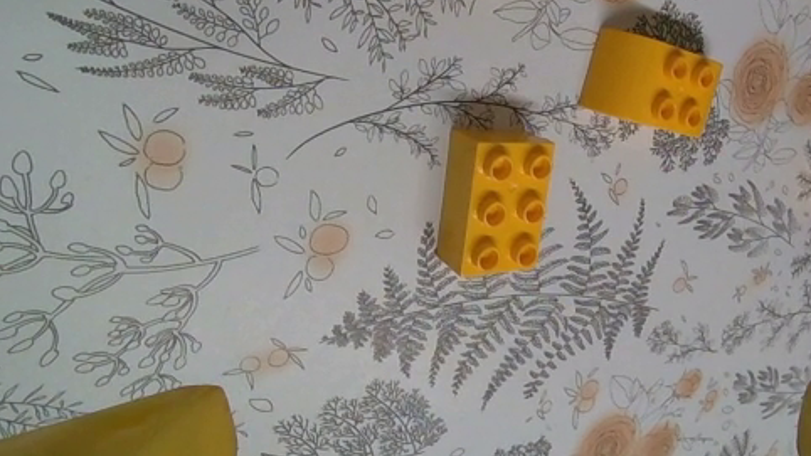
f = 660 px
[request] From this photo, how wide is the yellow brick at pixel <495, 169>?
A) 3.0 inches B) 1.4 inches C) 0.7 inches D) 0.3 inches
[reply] B
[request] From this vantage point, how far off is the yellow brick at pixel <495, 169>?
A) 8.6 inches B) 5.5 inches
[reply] A
